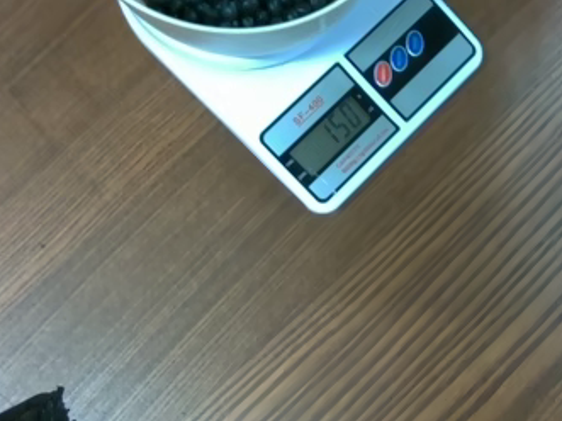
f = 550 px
- What's the distance to the surface at (92, 308) from the camera position in cm? Return JSON.
- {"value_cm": 33.4}
- What's the distance from my viewpoint to the surface at (179, 272) in cm? Return JSON.
- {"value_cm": 33.7}
- What distance is the surface at (175, 331) from the camera at in cm? Return JSON.
- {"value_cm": 33.2}
- What depth does the camera see the surface at (264, 65) at in cm? Return JSON.
- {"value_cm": 32.5}
